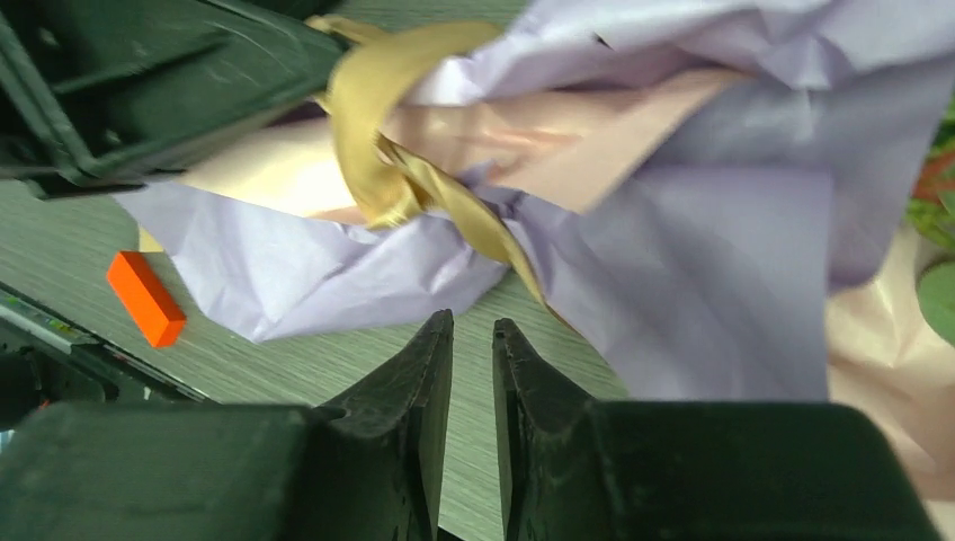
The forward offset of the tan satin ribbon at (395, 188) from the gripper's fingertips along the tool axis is 1.9 inches.
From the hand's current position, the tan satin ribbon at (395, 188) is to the left.
